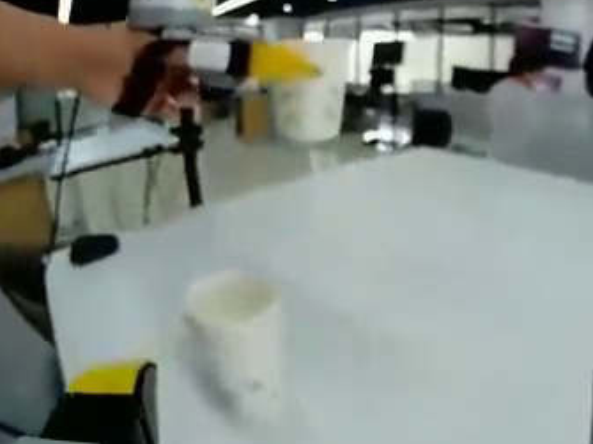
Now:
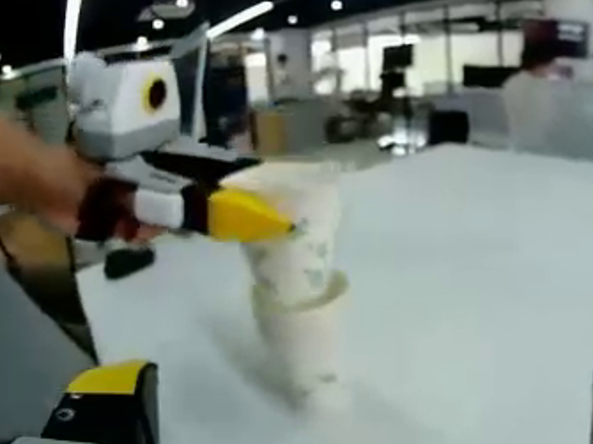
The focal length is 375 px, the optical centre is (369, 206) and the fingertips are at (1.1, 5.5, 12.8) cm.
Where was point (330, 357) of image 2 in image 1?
[260, 365]
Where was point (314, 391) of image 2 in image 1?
[242, 397]
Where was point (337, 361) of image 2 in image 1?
[268, 369]
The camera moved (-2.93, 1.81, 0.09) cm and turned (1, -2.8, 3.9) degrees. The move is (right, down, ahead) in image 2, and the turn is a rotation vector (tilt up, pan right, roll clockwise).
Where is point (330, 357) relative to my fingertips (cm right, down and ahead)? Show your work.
Match in image 1: (260, 365)
Lens distortion: too large to triangulate
Estimated depth ≈ 25.1 cm
Right of the camera ≈ -2.8 cm
Down from the camera ≈ 10.8 cm
Offset = (right, down, depth) − fingertips = (-2.8, 10.8, 25.1) − (1.1, 5.5, 12.8) = (-3.9, 5.3, 12.3) cm
If I closed now, would that point be between the fingertips? no
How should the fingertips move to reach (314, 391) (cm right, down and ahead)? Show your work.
Match in image 1: (242, 397)
Lens distortion: too large to triangulate
Estimated depth ≈ 25.8 cm
Right of the camera ≈ -4.2 cm
Down from the camera ≈ 14.1 cm
Offset = (right, down, depth) − fingertips = (-4.2, 14.1, 25.8) − (1.1, 5.5, 12.8) = (-5.3, 8.6, 13.0) cm
If I closed now, would that point be between the fingertips? no
